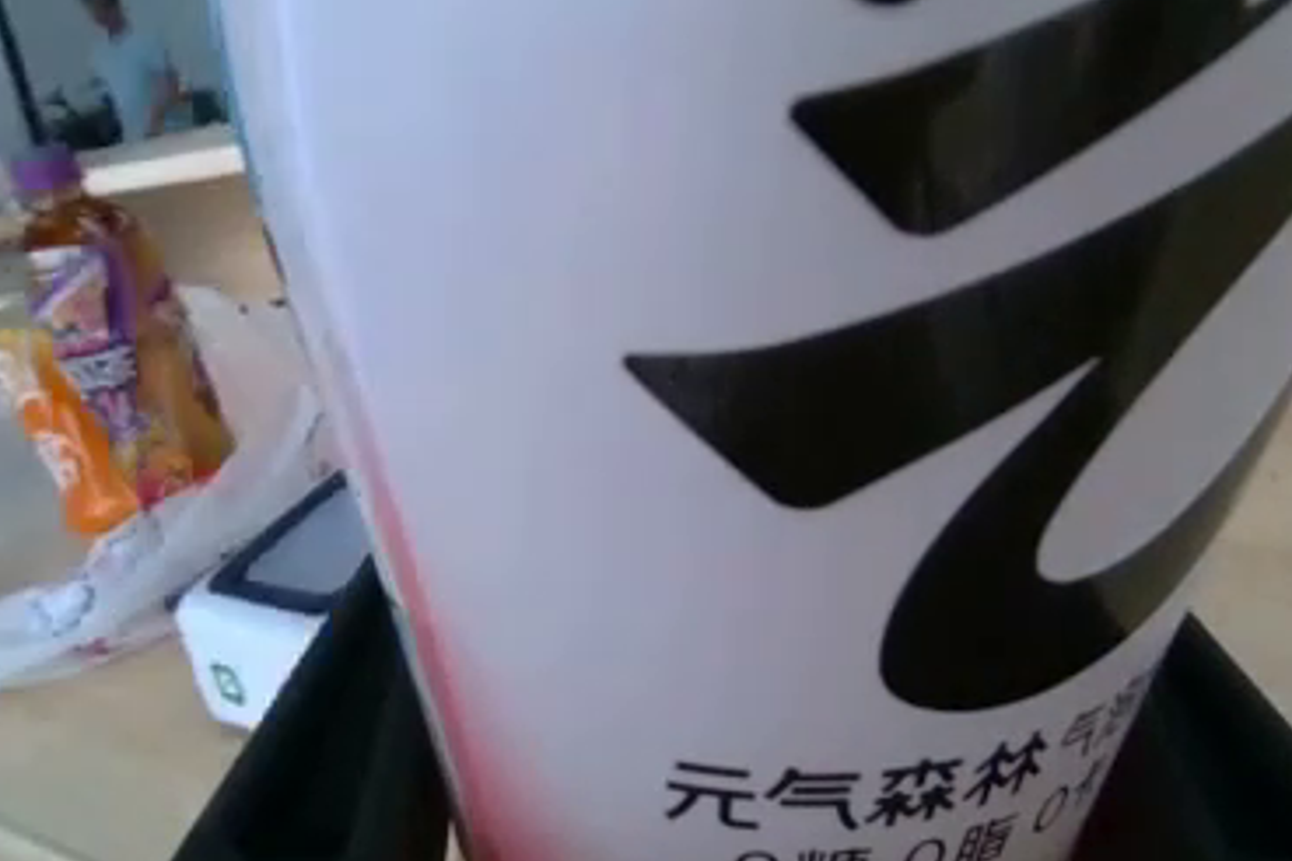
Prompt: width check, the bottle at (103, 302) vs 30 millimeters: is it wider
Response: Yes

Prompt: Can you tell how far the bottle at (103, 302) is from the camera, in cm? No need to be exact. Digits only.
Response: 55

